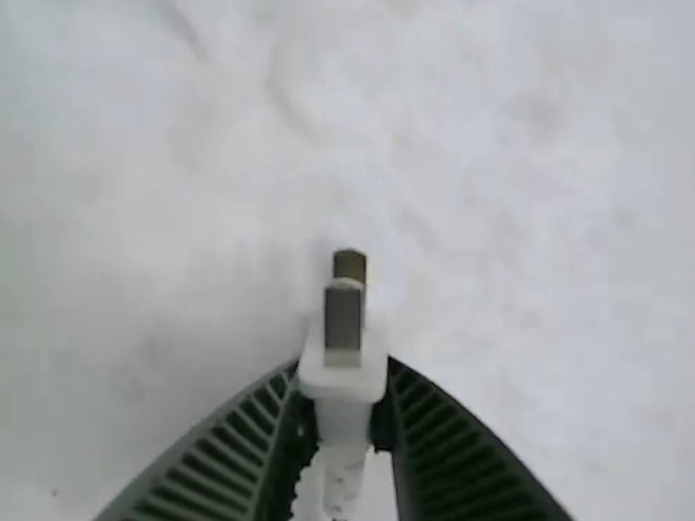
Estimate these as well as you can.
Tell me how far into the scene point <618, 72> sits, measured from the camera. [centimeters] 10 cm
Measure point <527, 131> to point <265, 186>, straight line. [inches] 2 in
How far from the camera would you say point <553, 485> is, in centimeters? 14 cm
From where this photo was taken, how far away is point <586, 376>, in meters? 0.13 m
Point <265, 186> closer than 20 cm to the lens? Yes
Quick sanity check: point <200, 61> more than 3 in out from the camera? Yes
